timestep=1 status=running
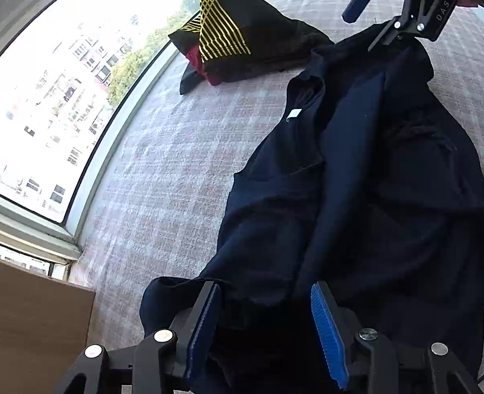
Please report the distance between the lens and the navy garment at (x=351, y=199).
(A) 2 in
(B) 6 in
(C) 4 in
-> (B)
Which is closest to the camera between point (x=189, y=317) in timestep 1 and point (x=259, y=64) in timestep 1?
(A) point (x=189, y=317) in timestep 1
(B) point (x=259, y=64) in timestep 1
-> (A)
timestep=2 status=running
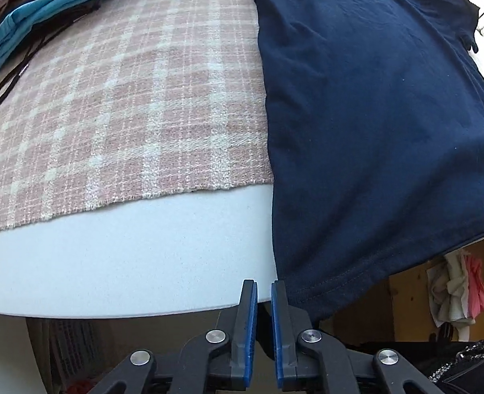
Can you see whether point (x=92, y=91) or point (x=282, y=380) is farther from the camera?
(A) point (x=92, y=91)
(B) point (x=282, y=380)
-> (A)
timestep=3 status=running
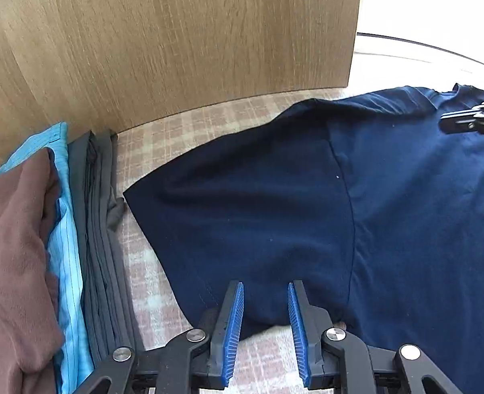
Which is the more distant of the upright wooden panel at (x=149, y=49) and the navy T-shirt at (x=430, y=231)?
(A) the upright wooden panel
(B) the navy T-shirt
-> (A)
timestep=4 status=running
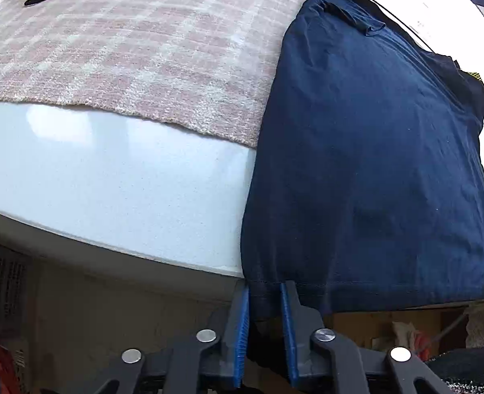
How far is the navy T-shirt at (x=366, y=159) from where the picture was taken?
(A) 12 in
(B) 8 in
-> (B)
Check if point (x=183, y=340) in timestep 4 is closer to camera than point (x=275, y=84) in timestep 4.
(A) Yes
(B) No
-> (A)
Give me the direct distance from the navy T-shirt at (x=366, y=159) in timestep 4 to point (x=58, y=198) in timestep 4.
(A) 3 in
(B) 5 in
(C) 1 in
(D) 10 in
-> (D)
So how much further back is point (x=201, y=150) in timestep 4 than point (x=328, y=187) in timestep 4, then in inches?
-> 1 in
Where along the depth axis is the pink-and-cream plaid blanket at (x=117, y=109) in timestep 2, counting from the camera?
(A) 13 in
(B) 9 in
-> (B)
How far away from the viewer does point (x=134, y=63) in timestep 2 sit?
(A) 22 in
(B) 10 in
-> (B)
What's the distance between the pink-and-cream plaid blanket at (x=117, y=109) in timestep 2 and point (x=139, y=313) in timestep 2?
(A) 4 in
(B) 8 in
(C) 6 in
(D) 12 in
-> (B)
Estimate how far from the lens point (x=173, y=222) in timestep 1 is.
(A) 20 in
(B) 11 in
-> (B)
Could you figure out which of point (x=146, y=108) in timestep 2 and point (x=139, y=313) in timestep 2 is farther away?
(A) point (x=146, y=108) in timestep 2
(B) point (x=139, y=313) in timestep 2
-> (A)
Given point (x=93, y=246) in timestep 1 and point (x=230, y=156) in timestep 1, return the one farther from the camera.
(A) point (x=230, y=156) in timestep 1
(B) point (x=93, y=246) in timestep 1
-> (B)
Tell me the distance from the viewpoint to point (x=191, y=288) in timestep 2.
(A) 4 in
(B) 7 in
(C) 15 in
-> (B)
